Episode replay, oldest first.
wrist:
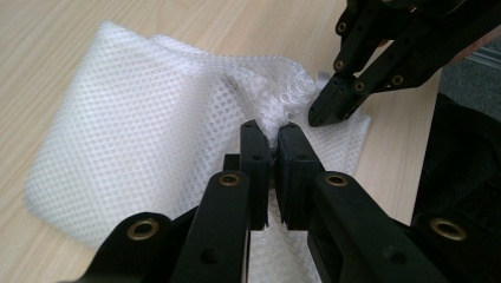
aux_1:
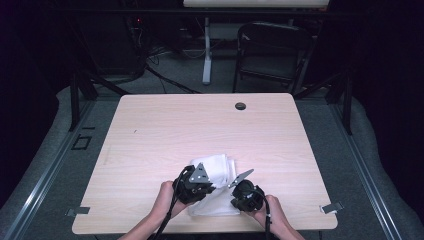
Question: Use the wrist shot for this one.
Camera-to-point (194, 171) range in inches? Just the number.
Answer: 6

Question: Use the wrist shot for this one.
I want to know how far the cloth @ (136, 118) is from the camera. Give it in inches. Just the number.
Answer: 7

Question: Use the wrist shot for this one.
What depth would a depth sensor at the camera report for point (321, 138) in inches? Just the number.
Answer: 8

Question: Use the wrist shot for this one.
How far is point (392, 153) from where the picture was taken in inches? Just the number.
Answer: 7

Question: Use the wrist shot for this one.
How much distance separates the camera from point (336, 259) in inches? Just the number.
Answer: 3

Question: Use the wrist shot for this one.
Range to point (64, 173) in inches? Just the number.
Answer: 7

